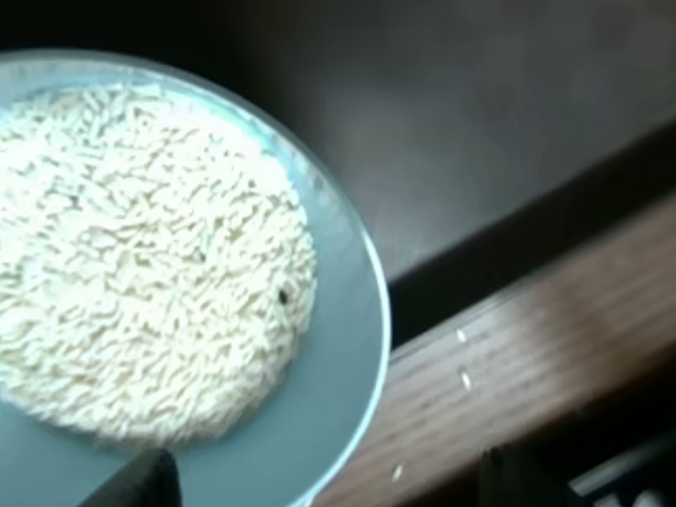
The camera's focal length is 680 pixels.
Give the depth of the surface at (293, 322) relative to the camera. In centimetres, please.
17.6cm, roughly.
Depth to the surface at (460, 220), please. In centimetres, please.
About 18.5cm from the camera.
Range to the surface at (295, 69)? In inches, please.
I'd say 6.4in.
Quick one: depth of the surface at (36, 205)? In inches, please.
6.2in or so.
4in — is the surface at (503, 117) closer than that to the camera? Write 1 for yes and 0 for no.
0
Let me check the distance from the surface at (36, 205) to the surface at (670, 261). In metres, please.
Roughly 0.177m.
